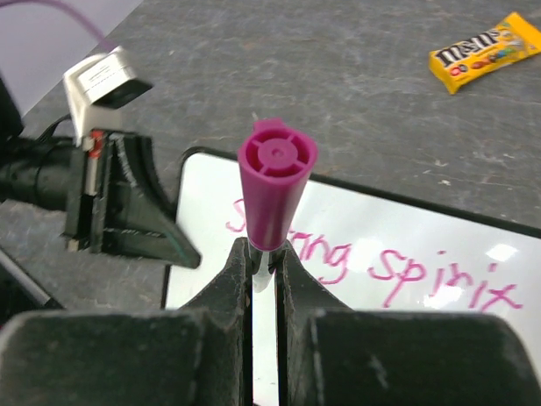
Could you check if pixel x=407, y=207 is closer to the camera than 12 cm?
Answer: no
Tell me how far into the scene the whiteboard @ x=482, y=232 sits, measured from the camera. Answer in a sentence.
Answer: From where the picture was taken, the whiteboard @ x=482, y=232 is about 21.1 cm away.
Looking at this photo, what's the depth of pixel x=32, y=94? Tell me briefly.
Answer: Judging by eye, pixel x=32, y=94 is 57.5 cm from the camera.
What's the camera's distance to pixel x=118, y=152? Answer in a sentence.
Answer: The estimated depth of pixel x=118, y=152 from the camera is 26.5 cm.
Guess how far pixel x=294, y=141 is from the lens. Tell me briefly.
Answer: The depth of pixel x=294, y=141 is 6.2 cm.
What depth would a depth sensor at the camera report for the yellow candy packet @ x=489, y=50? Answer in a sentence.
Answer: From the lens, the yellow candy packet @ x=489, y=50 is about 41.8 cm away.
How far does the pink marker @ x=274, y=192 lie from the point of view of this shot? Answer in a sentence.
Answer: The pink marker @ x=274, y=192 lies at roughly 6.3 cm from the camera.
